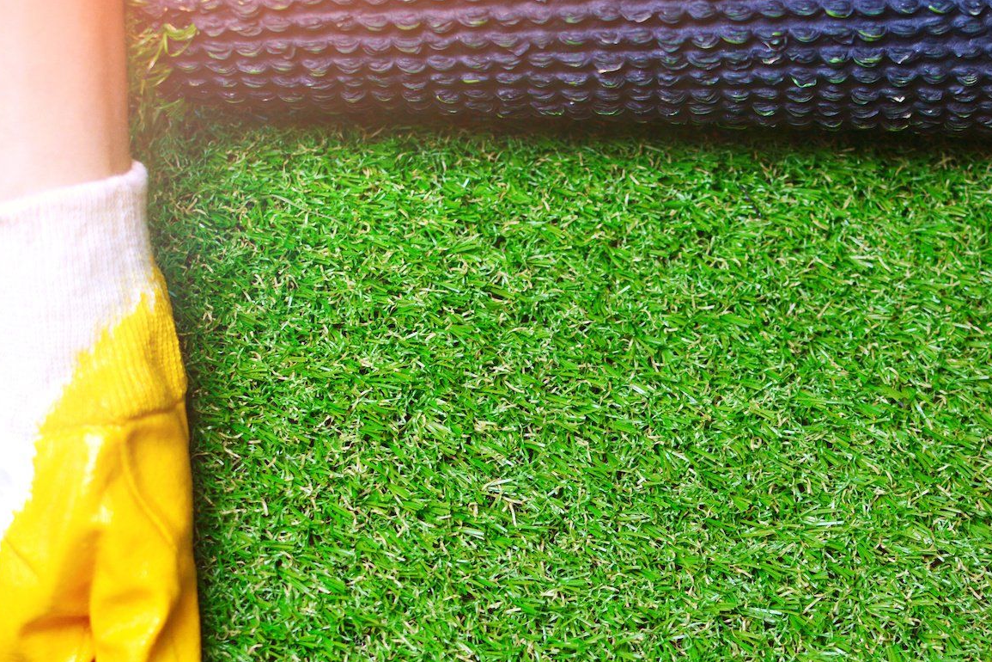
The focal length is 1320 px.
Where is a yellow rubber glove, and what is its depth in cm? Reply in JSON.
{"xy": [85, 501], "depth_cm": 44.7}
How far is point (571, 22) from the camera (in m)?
0.471
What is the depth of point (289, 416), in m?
0.505
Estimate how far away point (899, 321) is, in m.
0.513
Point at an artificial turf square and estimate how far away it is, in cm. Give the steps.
Position in the image: (599, 486)
Opposite edges: (197, 448), (989, 529)
Apparent size = √((989 − 197)² + (529 − 448)²) = 796 px
True size ≈ 30.4 cm
Distance from the camera = focal length × true size / apparent size = 1320 × 30.4 / 796 = 50.4 cm
